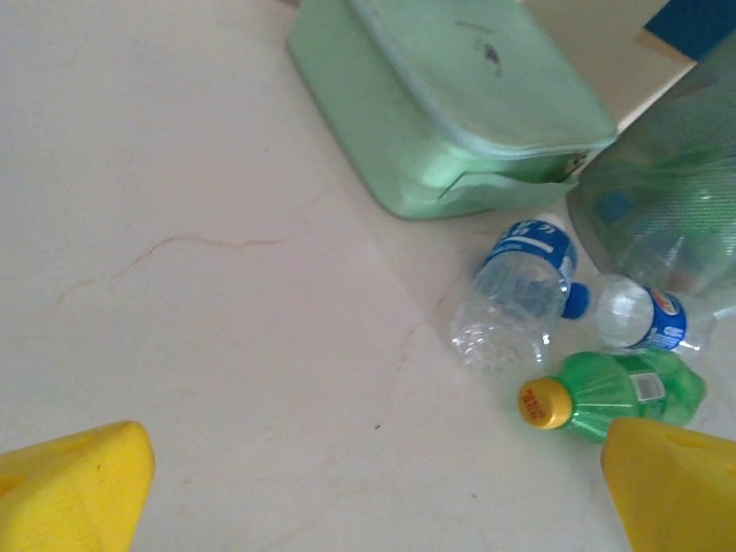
[request] With image x growing to the right, if the target is the blue-capped bottle at (638, 316) and the gripper is at the crumpled blue-labelled bottle at (518, 293), is the error (target x minus gripper x) negative or positive?
[reply] positive
[request] If the robot's leftward approach in the camera view was meant to end in line with the blue-capped bottle at (638, 316), which error did it make, overshot or stopped short?
[reply] overshot
[request] If I add a logo on one half, which half keeps it off the green bottle at (610, 397), left or right?
[reply] left
